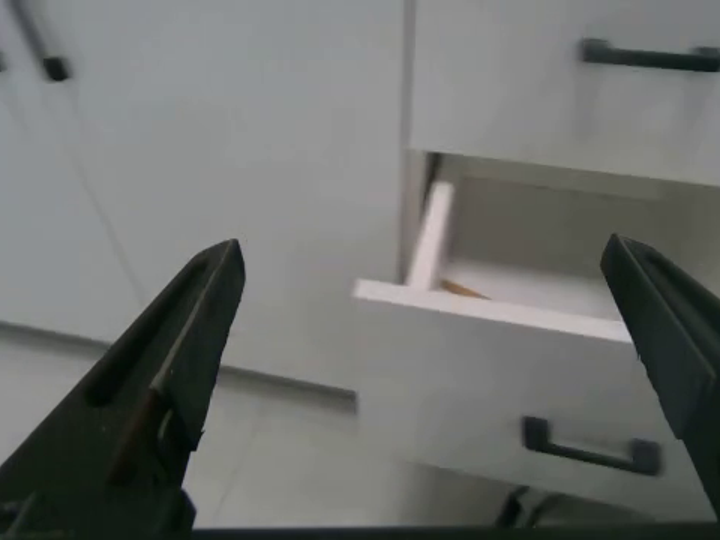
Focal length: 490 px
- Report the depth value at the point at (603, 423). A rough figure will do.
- 352 mm
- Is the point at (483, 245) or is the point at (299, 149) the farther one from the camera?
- the point at (483, 245)
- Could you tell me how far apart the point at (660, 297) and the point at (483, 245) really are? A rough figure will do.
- 514 mm
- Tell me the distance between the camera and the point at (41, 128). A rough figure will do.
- 573 mm
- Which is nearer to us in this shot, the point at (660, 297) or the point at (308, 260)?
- the point at (660, 297)
